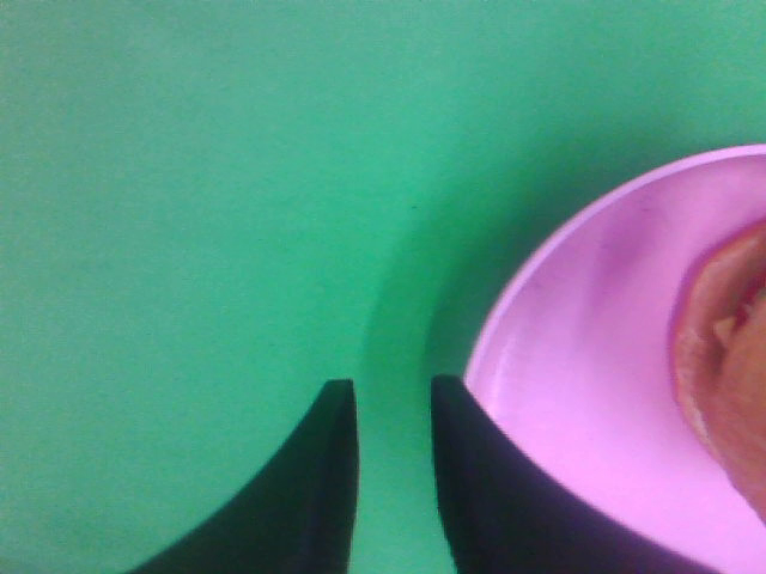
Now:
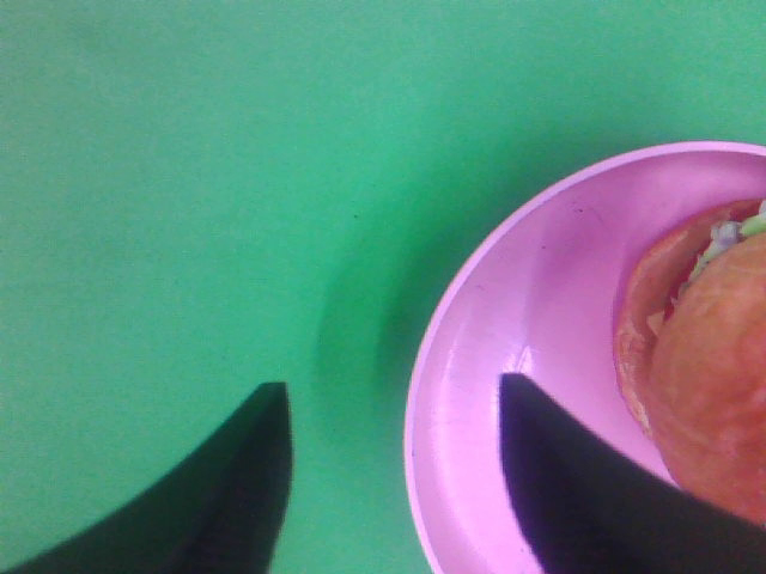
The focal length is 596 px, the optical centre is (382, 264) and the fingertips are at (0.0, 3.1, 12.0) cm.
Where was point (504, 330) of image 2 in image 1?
[559, 330]
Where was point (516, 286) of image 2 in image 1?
[574, 285]
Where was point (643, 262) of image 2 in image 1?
[710, 266]
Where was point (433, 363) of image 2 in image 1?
[488, 361]
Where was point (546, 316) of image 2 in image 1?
[602, 317]
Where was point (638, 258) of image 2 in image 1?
[704, 262]
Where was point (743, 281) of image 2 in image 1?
out of view
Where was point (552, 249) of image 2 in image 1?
[613, 248]
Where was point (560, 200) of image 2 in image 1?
[627, 198]
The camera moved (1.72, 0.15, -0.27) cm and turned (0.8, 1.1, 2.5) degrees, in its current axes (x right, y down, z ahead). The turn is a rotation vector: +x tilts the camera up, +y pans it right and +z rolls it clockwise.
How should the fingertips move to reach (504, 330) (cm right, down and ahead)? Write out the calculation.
Same point in image 1: (559, 330)
Lens distortion: small
Without the rotation = (559, 330) rotated by (-0.8, -1.1, -2.5) degrees = (550, 331)
Parallax in x = 550 − 504 = 46 px
Pixels from centre = 550 − 382 = 168 px
Depth = (focal length × move right − pixels from centre × move ahead) ÷ parallax = (596 × 1.72 − 168 × (-0.27)) ÷ 46 = (1025.12 − (-45.36)) ÷ 46 = 1070.48 ÷ 46 = 23.3 cm
Right of the camera = (x − centre x) × depth ÷ focal length = (504 − 382) × 23.3 ÷ 596 = 4.8 cm
Down from the camera = (y − centre y) × depth ÷ focal length = (330 − 264) × 23.3 ÷ 596 = 2.6 cm
Offset = (right, down, depth) − fingertips = (4.8, 2.6, 23.3) − (0.0, 3.1, 12.0) = (4.8, -0.5, 11.3) cm
Between the fingers? no
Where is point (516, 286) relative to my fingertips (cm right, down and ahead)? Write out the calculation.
Same point in image 1: (574, 285)
Lens distortion: small
Without the rotation = (574, 285) rotated by (-0.8, -1.1, -2.5) degrees = (562, 285)
Parallax in x = 562 − 516 = 46 px
Pixels from centre = 562 − 382 = 180 px
Depth = (focal length × move right − pixels from centre × move ahead) ÷ parallax = (596 × 1.72 − 180 × (-0.27)) ÷ 46 = (1025.12 − (-48.6)) ÷ 46 = 1073.72 ÷ 46 = 23.3 cm
Right of the camera = (x − centre x) × depth ÷ focal length = (516 − 382) × 23.3 ÷ 596 = 5.2 cm
Down from the camera = (y − centre y) × depth ÷ focal length = (286 − 264) × 23.3 ÷ 596 = 0.9 cm
Offset = (right, down, depth) − fingertips = (5.2, 0.9, 23.3) − (0.0, 3.1, 12.0) = (5.2, -2.2, 11.3) cm
Between the fingers? no
